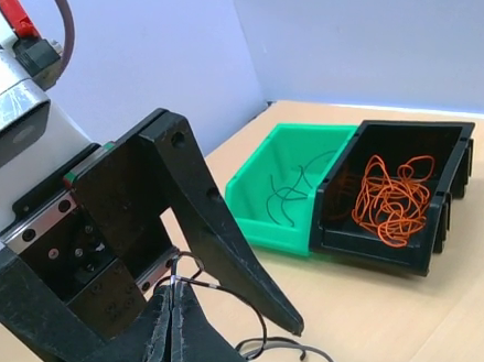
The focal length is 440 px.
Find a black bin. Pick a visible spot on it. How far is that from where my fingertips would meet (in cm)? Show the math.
Where the fingertips would meet: pixel (175, 294), depth ≈ 14.9 cm
Black bin: pixel (395, 141), depth ≈ 50.6 cm
Ahead = object depth - fingertip depth = 50.6 - 14.9 = 35.7 cm
Right of the fingertips ≈ 24.4 cm
Down from the fingertips ≈ -13.3 cm
Total distance = √(ahead² + right² + down²) = √(35.7² + 24.4² + (-13.3)²) = 45.2 cm
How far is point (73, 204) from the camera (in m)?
0.197
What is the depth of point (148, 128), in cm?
20.2
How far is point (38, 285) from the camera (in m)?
0.177
